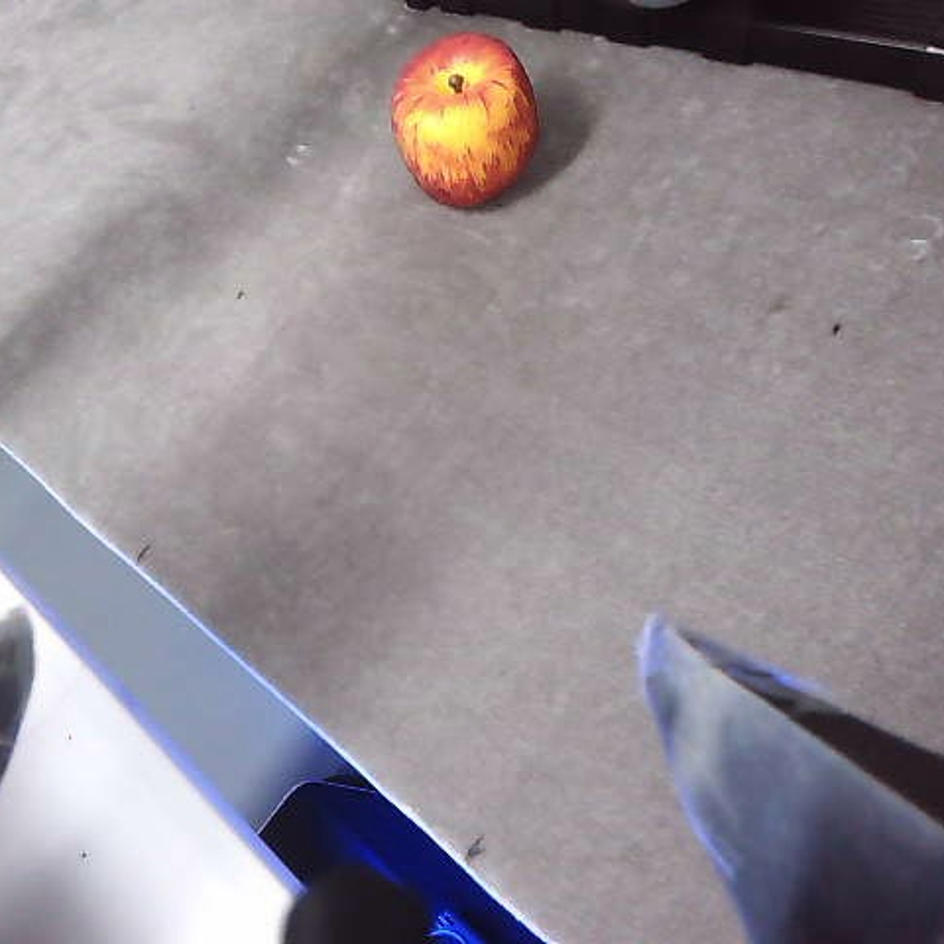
### Could you tell me the width of the apple (centimetres)? Digits only.
6.7

### camera to the apple distance pls
Give it in centimetres. Digits only.
40.7

